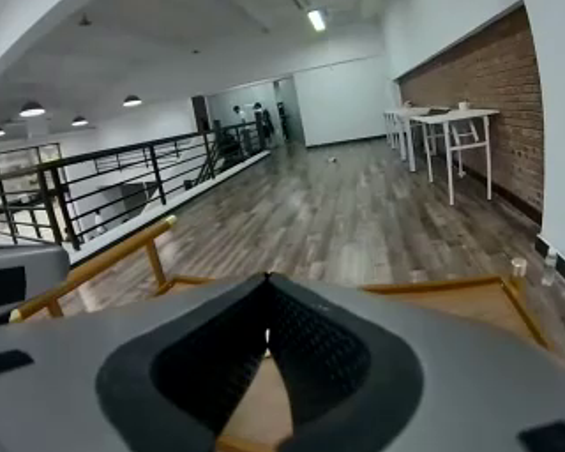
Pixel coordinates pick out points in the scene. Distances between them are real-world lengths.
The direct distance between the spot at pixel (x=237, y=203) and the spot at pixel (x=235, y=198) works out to 0.26m.
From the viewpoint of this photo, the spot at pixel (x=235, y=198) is 3.56m away.
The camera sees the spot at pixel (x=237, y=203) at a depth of 3.33m.
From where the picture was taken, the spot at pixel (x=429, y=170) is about 2.68m away.
